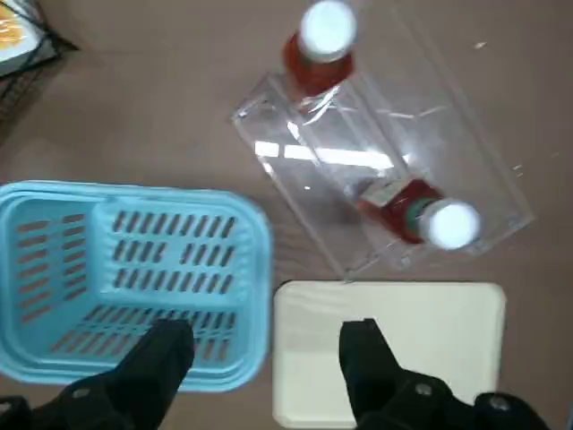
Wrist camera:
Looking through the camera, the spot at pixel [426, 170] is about 54.5cm away.
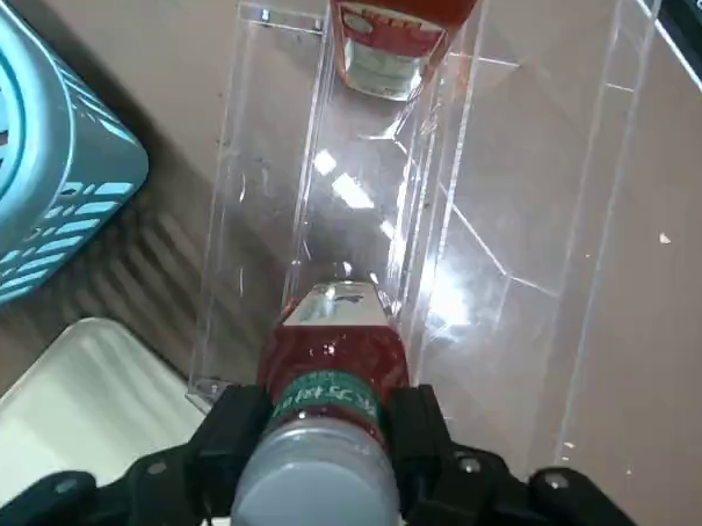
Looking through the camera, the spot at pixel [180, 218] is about 37.2cm away.
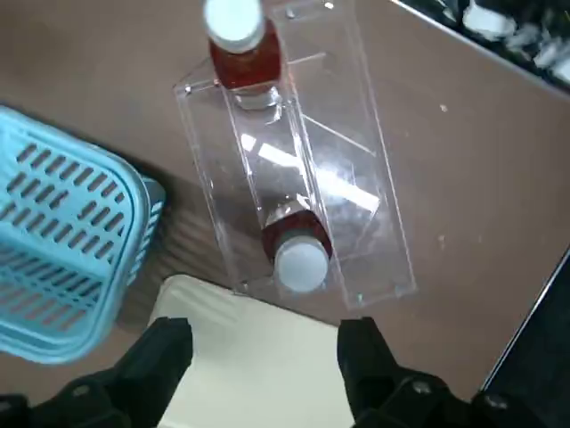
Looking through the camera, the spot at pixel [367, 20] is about 49.3cm away.
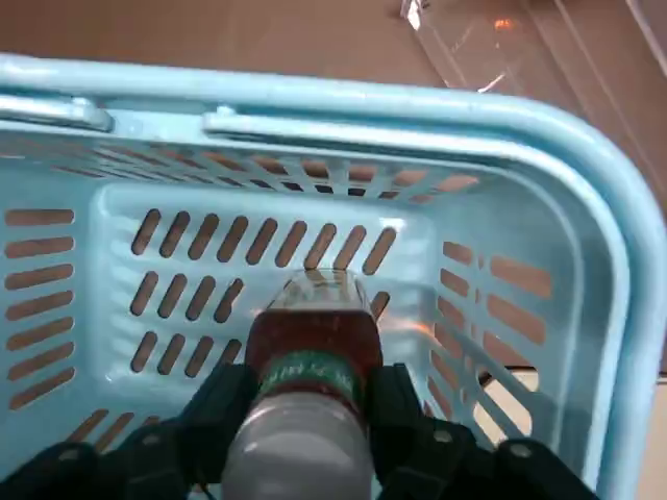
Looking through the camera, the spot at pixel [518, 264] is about 17.5cm away.
